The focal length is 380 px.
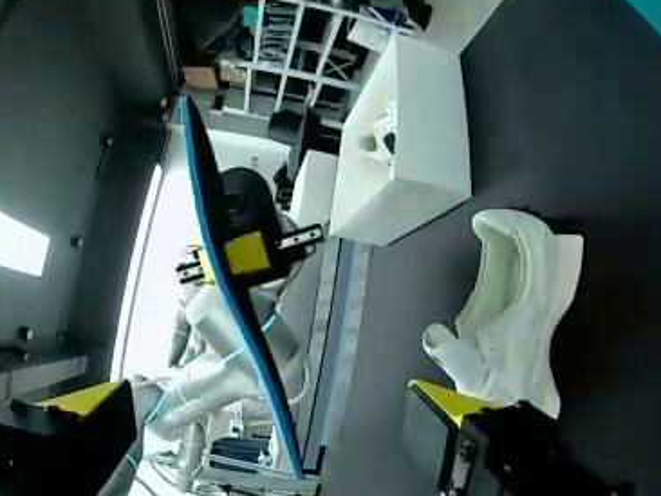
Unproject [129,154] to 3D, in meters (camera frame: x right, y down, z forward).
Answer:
(-2.724, -1.313, 4.562)

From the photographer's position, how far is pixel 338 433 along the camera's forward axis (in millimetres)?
944

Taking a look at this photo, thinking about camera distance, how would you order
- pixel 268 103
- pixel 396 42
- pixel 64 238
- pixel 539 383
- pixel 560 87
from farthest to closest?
pixel 268 103
pixel 64 238
pixel 396 42
pixel 560 87
pixel 539 383

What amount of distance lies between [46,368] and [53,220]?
1.674m

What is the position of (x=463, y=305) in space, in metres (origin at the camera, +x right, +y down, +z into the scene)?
(0.204, 0.086, 0.550)

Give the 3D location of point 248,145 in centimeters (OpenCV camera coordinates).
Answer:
(-109.5, -141.1, 495.4)

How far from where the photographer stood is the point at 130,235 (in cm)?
443.8

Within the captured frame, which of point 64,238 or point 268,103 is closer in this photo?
point 64,238

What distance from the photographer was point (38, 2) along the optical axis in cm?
203.1

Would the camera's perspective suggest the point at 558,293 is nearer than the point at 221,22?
Yes

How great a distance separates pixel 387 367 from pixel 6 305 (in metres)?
3.751

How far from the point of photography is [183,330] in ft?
5.220

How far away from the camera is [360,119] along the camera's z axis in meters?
0.887

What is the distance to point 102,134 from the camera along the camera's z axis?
4.144 metres

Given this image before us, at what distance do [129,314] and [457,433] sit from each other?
501.5 centimetres

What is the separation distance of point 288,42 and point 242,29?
1.577 ft

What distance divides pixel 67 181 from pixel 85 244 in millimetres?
1018

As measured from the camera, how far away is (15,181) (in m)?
2.569

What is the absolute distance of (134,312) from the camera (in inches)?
172.11

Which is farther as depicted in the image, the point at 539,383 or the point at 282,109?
the point at 282,109

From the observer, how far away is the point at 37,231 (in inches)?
74.86

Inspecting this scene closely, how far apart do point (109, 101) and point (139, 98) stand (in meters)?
0.515

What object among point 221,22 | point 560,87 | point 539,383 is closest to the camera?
point 539,383
